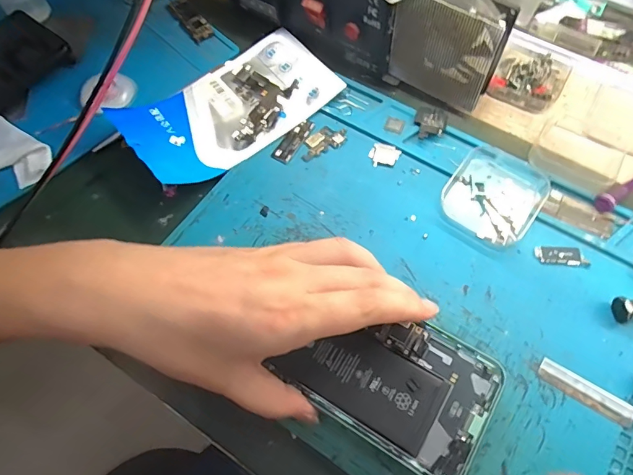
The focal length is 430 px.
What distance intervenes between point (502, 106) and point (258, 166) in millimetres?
210

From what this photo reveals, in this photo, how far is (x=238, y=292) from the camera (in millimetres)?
211

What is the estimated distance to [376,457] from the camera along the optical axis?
24.8 cm

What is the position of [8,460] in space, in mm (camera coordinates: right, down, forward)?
(-730, 532, 1109)

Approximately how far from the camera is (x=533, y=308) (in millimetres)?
274

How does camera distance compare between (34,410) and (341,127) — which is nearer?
(341,127)

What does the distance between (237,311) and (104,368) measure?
1.178 metres

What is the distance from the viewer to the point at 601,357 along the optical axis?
0.257m

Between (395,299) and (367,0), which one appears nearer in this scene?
(395,299)

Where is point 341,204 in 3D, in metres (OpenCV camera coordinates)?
(0.019, -0.024, 0.318)

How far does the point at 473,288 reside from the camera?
0.284 metres

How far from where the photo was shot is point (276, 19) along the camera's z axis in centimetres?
37.0

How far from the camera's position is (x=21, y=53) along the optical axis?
0.451 meters

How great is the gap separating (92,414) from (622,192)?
1323 millimetres

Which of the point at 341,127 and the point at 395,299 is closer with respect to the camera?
the point at 395,299

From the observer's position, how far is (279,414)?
0.241 meters

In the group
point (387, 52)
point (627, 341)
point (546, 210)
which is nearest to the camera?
point (627, 341)

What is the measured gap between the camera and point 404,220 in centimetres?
30.7

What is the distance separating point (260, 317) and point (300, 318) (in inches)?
0.74

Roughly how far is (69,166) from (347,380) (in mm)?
267

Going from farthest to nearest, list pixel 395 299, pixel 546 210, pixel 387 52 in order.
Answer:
pixel 387 52
pixel 546 210
pixel 395 299

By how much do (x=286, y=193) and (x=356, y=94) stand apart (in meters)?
0.107

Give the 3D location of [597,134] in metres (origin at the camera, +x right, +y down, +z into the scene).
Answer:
(0.227, -0.083, 0.331)
